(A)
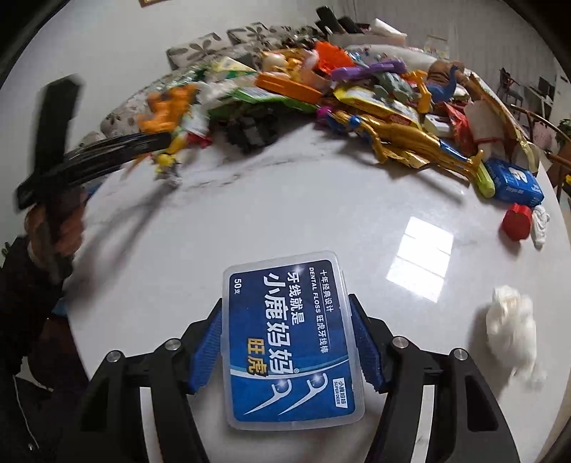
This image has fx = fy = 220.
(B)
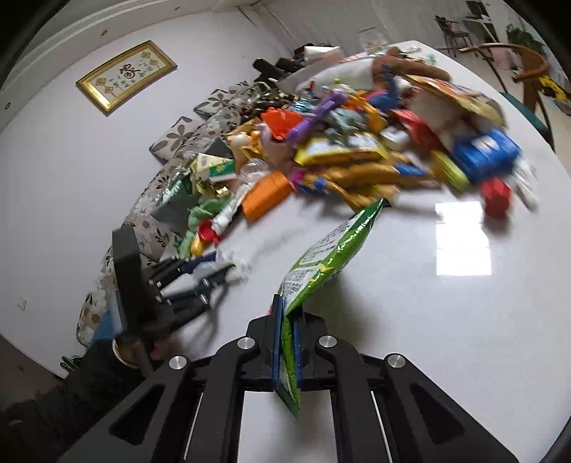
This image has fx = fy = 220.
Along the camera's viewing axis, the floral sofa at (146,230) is one hundred twenty-seven centimetres out.
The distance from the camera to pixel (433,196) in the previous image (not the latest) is sixteen centimetres.
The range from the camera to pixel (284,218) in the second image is twenty-nine centimetres.
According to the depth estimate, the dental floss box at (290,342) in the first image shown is nine centimetres from the camera.
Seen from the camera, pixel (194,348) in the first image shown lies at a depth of seven centimetres.
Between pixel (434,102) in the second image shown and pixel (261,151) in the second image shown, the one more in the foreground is pixel (434,102) in the second image shown.
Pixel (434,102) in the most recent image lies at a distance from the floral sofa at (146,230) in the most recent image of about one hundred fifty-seven centimetres.
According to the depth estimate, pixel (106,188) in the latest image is one hundred eighteen centimetres from the camera.
